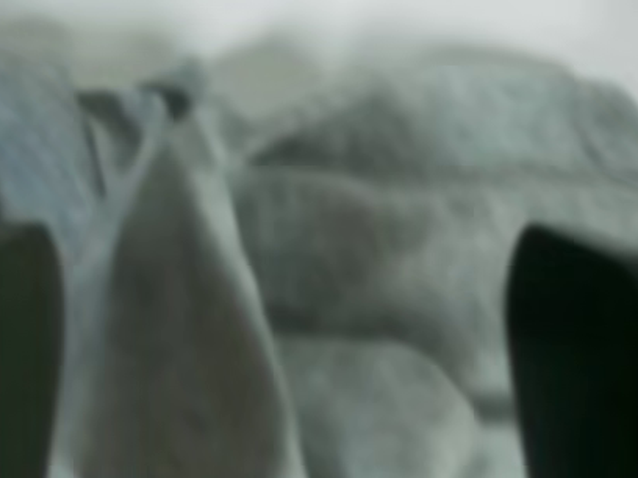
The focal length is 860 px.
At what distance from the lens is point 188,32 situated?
0.879 ft

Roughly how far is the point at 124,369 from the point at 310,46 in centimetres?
12.5

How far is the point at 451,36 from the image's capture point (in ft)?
0.851

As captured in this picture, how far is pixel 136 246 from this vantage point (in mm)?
186

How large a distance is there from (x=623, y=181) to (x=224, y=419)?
0.378 feet

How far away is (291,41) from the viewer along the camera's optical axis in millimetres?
264

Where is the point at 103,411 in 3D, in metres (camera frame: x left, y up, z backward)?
(0.046, -0.037, -0.178)

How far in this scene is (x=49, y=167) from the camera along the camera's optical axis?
0.194 meters

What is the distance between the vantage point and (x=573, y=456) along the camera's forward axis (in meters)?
0.091

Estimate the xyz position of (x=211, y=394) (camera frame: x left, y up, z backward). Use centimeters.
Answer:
(2.3, -3.3, -17.6)

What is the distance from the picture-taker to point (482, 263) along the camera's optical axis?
0.201 meters

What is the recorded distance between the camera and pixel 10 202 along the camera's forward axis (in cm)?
19.5

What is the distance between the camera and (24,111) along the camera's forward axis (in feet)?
0.646

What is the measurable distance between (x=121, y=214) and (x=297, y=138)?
51 mm

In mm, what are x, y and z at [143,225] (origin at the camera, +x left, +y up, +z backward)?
(39, 3, -187)
